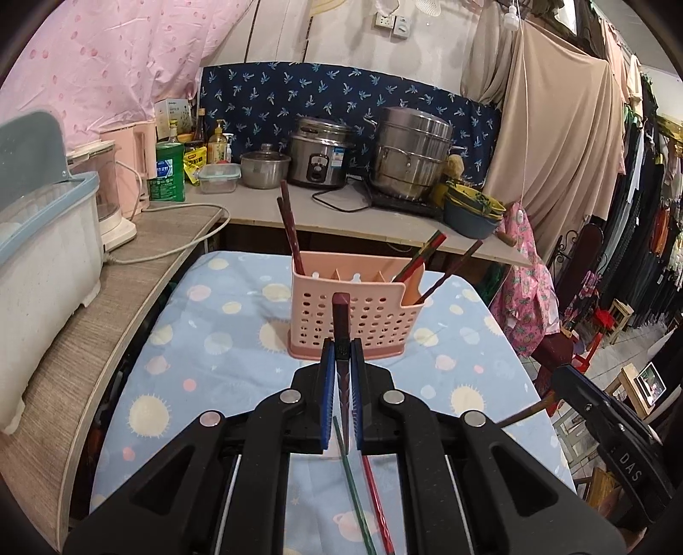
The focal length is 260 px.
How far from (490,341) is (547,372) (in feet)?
2.71

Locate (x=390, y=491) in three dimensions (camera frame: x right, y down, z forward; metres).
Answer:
(0.055, 0.249, 0.225)

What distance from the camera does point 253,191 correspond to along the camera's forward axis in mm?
837

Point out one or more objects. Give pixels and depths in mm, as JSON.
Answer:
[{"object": "dark red chopstick", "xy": [341, 316], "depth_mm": 110}, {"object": "tabletop", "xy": [205, 341], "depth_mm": 359}]

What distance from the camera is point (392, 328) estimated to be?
0.37 m

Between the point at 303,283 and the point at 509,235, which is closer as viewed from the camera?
the point at 303,283

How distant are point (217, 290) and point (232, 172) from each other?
501 millimetres

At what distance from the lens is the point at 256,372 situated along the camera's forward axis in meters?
0.34

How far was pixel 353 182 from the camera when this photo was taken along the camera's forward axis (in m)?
1.14

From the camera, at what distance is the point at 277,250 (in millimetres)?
835

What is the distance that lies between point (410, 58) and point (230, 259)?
124.7 cm

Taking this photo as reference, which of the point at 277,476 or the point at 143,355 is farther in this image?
the point at 143,355

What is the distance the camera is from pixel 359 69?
0.88m

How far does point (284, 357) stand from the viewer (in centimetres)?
36.9

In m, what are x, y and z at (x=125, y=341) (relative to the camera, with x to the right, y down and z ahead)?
(-0.292, 0.087, 0.255)

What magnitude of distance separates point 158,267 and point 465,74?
1526mm

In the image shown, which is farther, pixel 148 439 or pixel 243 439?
pixel 148 439

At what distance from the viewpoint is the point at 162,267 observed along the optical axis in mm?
386
